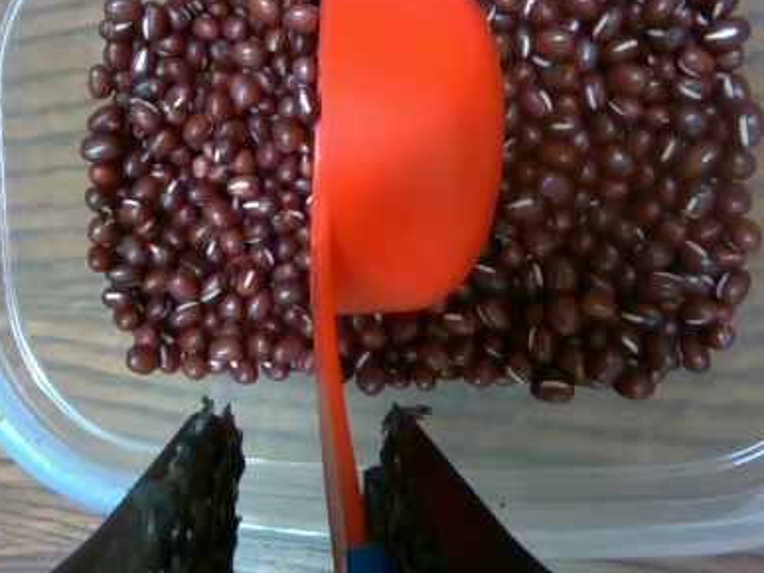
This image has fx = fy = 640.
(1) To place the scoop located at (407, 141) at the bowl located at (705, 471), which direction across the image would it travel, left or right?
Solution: Right.
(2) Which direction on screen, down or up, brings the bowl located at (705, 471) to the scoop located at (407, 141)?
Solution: Up.
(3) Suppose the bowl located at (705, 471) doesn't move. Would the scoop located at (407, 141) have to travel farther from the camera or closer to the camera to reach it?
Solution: Farther.
